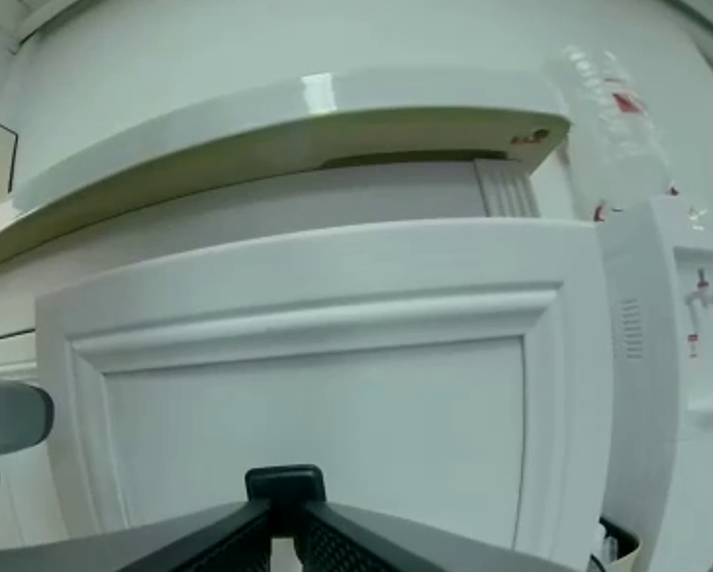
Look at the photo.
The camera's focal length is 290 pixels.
please estimate depth for the spot at pixel 441,128
Answer: Approximately 217 millimetres
need distance the spot at pixel 441,128 to the spot at pixel 136,498
Answer: Approximately 299 millimetres
Work out which of the spot at pixel 441,136 and the spot at pixel 375,433 is closer to the camera.
Answer: The spot at pixel 375,433
Which is farther away in this picture, the spot at pixel 198,202 or the spot at pixel 136,498?
Answer: The spot at pixel 198,202
What's the depth to the spot at pixel 351,414?
Answer: Approximately 115 millimetres
Give me the direct distance from the spot at pixel 198,202 to the spot at pixel 47,359.
Answer: Approximately 171 millimetres
In this picture, how far from the camera is the spot at pixel 47,359?
Answer: Approximately 98 millimetres
How far off is the spot at pixel 375,433 from the spot at pixel 351,414?
Answer: Approximately 14 millimetres
